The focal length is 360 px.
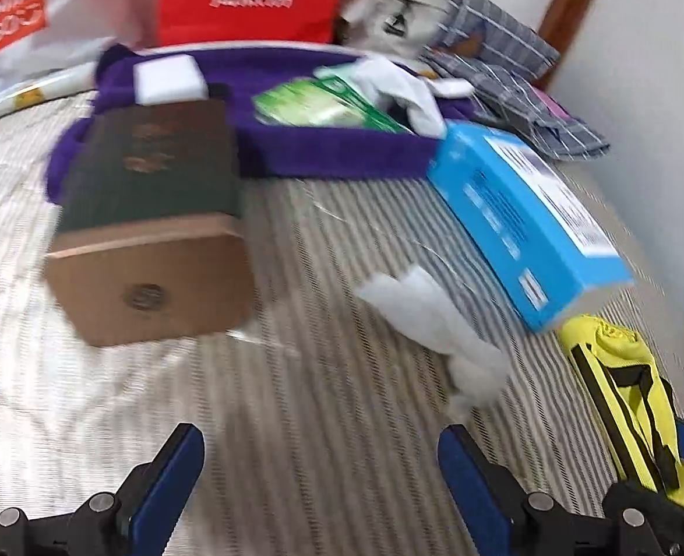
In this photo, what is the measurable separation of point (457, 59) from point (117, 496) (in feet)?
1.830

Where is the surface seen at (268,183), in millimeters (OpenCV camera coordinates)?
(-48, -65, 234)

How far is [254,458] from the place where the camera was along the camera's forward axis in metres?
0.128

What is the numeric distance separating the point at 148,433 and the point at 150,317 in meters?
0.049

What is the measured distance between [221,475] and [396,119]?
336mm

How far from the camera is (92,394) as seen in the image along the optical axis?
0.124 metres

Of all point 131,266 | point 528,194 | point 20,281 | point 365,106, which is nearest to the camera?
point 131,266

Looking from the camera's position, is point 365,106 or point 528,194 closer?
point 528,194

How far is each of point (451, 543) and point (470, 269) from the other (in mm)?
166

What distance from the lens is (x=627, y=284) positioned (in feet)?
0.625

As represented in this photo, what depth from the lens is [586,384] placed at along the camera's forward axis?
11.7cm

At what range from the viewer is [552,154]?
15.75 inches

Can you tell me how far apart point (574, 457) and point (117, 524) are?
0.226 meters

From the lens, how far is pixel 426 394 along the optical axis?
16.4 centimetres

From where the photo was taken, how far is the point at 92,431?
114mm

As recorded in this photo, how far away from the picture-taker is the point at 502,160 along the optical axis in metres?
0.220

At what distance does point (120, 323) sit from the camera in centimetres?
12.8

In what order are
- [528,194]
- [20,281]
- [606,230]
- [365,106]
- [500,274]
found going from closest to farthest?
1. [20,281]
2. [528,194]
3. [500,274]
4. [365,106]
5. [606,230]

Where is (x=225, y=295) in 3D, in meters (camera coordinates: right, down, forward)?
(-0.046, 0.006, 0.138)

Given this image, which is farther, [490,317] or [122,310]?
[490,317]

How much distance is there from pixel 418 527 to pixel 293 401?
0.259 feet

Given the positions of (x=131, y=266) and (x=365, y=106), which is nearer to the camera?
(x=131, y=266)

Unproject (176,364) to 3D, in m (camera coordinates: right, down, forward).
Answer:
(-0.073, 0.037, 0.143)
